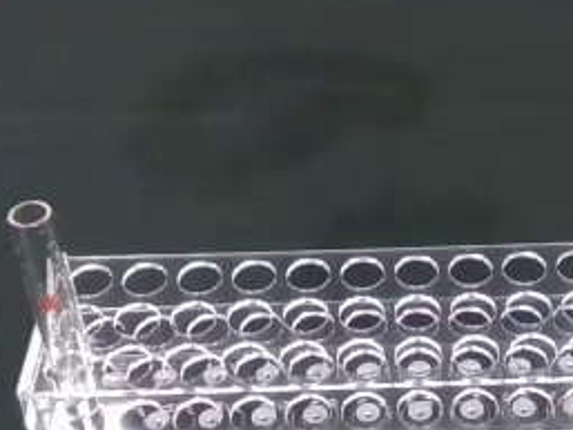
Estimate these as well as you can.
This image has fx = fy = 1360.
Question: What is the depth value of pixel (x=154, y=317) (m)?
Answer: Roughly 0.616 m from the viewpoint.

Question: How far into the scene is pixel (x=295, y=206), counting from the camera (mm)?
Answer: 748 mm or so.

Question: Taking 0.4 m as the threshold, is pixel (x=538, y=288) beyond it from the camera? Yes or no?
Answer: Yes.

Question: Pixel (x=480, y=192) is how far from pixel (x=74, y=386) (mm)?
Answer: About 264 mm, straight-line.

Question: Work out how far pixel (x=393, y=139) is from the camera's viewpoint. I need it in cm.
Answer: That's 78.2 cm.

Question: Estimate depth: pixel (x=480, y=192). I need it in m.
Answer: Roughly 0.742 m.

